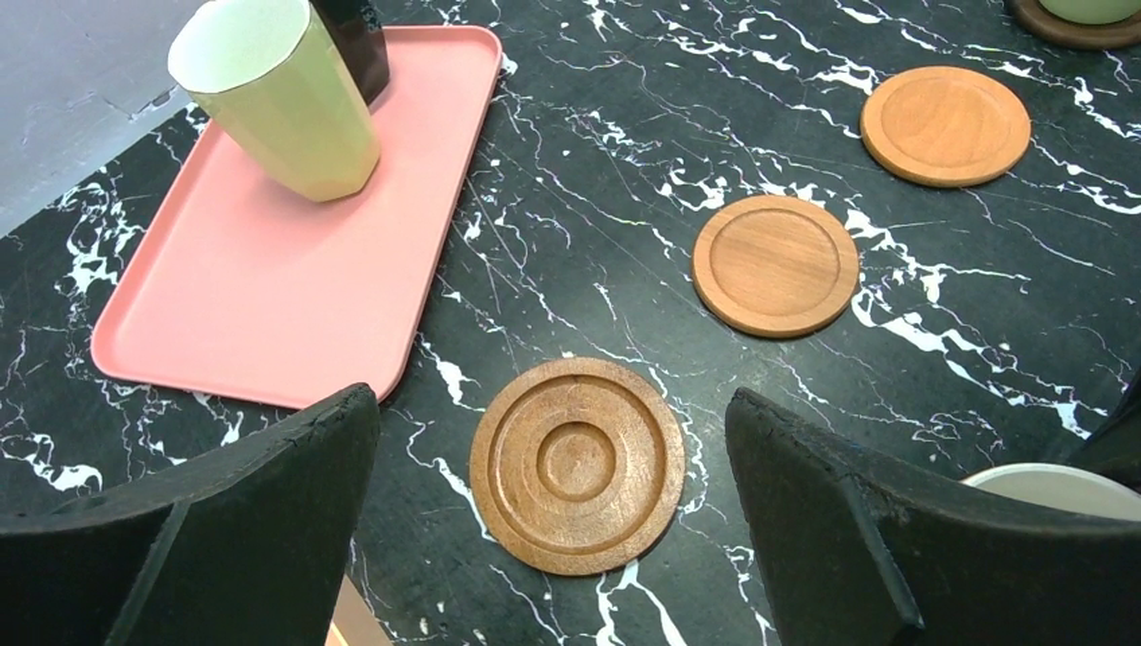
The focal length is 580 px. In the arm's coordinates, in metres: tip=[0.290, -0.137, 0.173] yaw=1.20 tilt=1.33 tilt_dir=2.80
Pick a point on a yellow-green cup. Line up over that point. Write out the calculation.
Yellow-green cup: at (254, 63)
Where the gripper would land: (600, 499)
Gap right in the picture ≈ -0.165 m
Gap up in the picture ≈ 0.207 m
Picture right, in the arm's axes = (cos(yaw), sin(yaw)) = (cos(1.20), sin(1.20)) = (0.362, 0.932)
Picture up, in the arm's axes = (-sin(yaw), cos(yaw)) = (-0.932, 0.362)
Move = gap right × picture right + gap up × picture up = -0.165 × (0.362, 0.932) + 0.207 × (-0.932, 0.362) = (-0.253, -0.079) m
Target = tip + move = (0.290, -0.137) + (-0.253, -0.079) = (0.037, -0.216) m
Length of the move = √((-0.253)² + (-0.079)²) = 0.265 m
Lined up before the move (within 0.02 m)? 0.265 ≥ 0.02, so no
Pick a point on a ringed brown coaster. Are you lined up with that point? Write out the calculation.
Ringed brown coaster: at (576, 444)
Where the gripper would land: (600, 499)
Gap right in the picture ≈ -0.012 m
Gap up in the picture ≈ 0.029 m
Picture right, in the arm's axes = (cos(yaw), sin(yaw)) = (cos(1.20), sin(1.20)) = (0.362, 0.932)
Picture up, in the arm's axes = (-sin(yaw), cos(yaw)) = (-0.932, 0.362)
Move = gap right × picture right + gap up × picture up = -0.012 × (0.362, 0.932) + 0.029 × (-0.932, 0.362) = (-0.031, -0.001) m
Target = tip + move = (0.290, -0.137) + (-0.031, -0.001) = (0.259, -0.138) m
Length of the move = √((-0.031)² + (-0.001)²) = 0.031 m
Lined up (within 0.02 m)? 0.031 ≥ 0.02, so no
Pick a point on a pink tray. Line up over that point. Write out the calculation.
Pink tray: at (267, 303)
Where the gripper would land: (600, 499)
Gap right in the picture ≈ -0.212 m
Gap up in the picture ≈ 0.130 m
Picture right, in the arm's axes = (cos(yaw), sin(yaw)) = (cos(1.20), sin(1.20)) = (0.362, 0.932)
Picture up, in the arm's axes = (-sin(yaw), cos(yaw)) = (-0.932, 0.362)
Move = gap right × picture right + gap up × picture up = -0.212 × (0.362, 0.932) + 0.130 × (-0.932, 0.362) = (-0.198, -0.151) m
Target = tip + move = (0.290, -0.137) + (-0.198, -0.151) = (0.092, -0.288) m
Length of the move = √((-0.198)² + (-0.151)²) = 0.249 m
Lined up before the move (within 0.02 m)? 0.249 ≥ 0.02, so no
